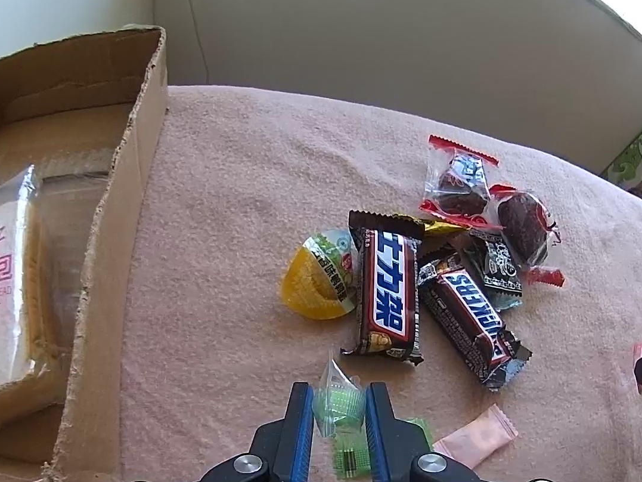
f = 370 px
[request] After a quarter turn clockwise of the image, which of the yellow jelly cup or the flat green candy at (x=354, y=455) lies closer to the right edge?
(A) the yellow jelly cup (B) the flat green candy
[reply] (A) the yellow jelly cup
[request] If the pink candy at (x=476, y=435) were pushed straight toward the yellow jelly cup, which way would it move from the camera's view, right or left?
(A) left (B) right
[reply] (A) left
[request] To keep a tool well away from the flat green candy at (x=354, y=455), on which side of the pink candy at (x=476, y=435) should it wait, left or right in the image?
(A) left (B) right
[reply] (B) right
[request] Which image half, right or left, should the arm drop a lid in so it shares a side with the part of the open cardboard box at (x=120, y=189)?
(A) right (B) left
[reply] (B) left
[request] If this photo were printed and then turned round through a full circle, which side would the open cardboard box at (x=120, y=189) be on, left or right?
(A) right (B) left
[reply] (B) left
